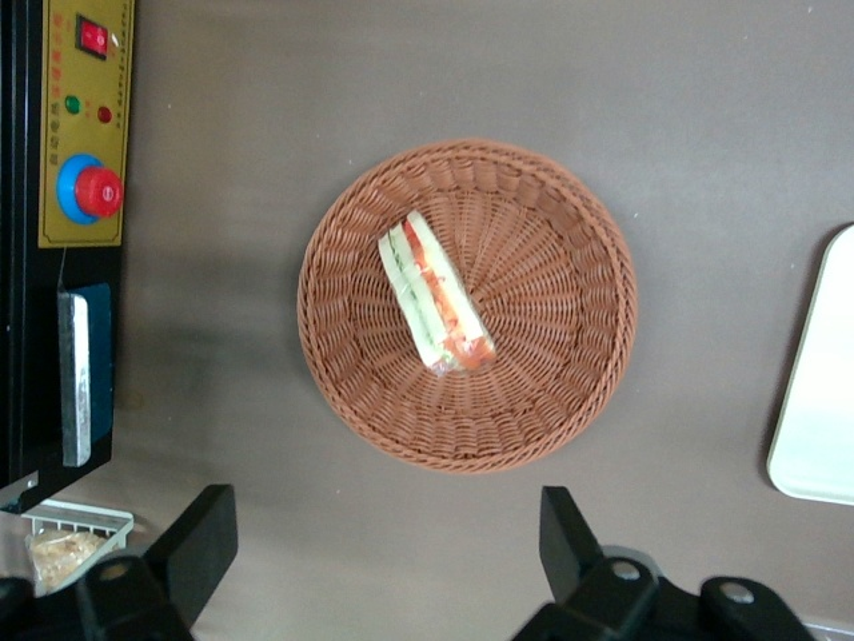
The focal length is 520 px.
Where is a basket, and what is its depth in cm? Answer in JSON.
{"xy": [561, 387], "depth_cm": 48.5}
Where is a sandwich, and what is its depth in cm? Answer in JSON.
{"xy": [434, 295], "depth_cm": 40.5}
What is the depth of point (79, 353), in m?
0.437
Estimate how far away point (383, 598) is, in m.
0.587
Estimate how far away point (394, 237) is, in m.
0.463
